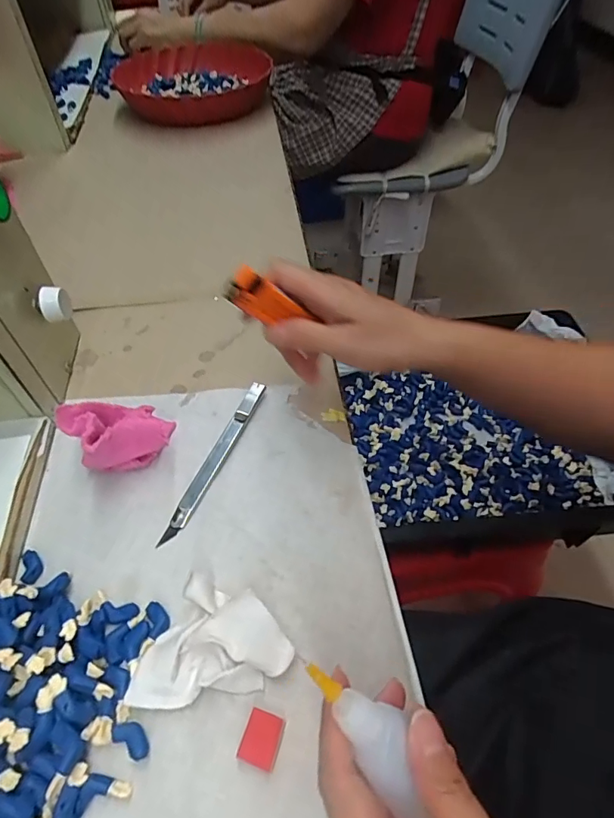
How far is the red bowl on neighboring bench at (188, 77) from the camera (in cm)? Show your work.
Endpoints: (113, 87), (272, 68)
Physical size: about 24.9 cm
Size in pixels = sqrt((272 - 113)^2 + (87 - 68)^2) = 160 px
Focal length: about 470 px
Distance from the camera = focal length * physical size / size in pixels = 470 * 24.9 / 160 = 73.1 cm
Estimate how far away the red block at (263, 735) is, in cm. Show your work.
Endpoints: (272, 712), (253, 767)
Physical size: about 2.8 cm
Size in pixels = sqrt((272 - 253)^2 + (767 - 712)^2) = 58 px
Distance from the camera = focal length * physical size / size in pixels = 470 * 2.8 / 58 = 22.7 cm
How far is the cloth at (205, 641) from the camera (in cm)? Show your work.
Endpoints: (139, 658), (294, 658)
Physical size: about 8.3 cm
Size in pixels = 294 - 139 = 155 px
Distance from the camera = focal length * physical size / size in pixels = 470 * 8.3 / 155 = 25.2 cm
